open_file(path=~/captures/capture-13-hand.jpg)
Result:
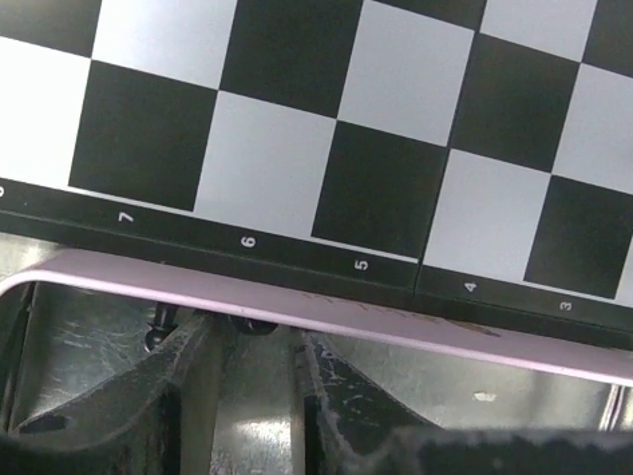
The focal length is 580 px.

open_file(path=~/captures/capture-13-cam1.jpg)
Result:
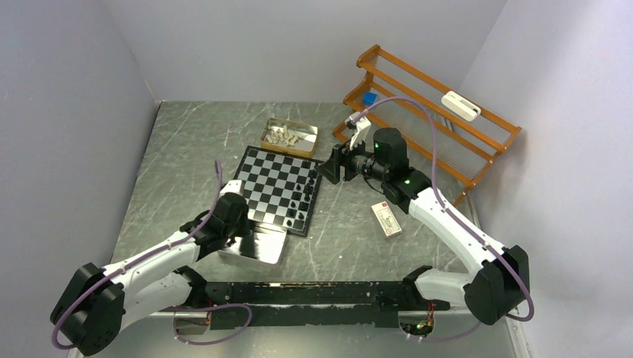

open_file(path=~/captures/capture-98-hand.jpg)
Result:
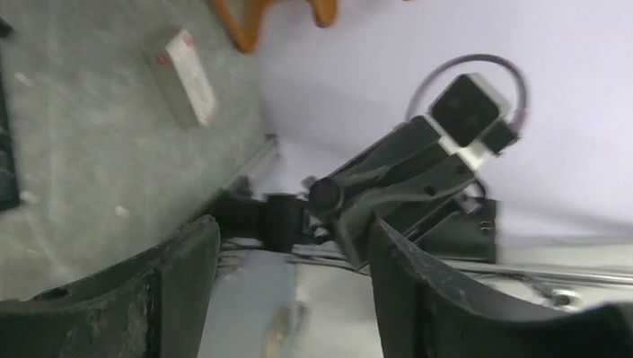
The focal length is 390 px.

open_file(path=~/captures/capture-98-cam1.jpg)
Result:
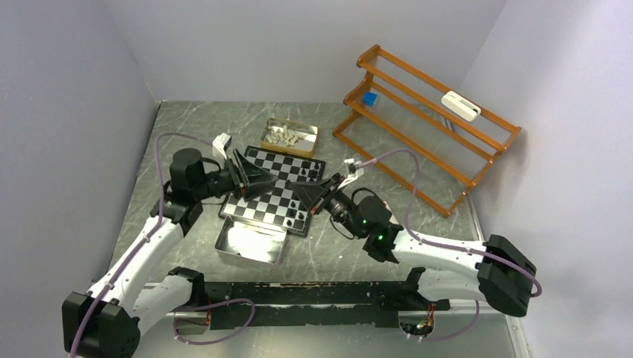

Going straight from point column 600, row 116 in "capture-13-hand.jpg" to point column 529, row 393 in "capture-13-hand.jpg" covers 3.5 inches.
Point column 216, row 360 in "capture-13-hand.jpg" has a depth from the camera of 5.4 inches.
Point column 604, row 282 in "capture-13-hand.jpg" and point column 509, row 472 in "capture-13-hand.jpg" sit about 6.4 inches from each other.
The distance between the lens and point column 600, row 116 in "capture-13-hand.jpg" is 6.7 inches.
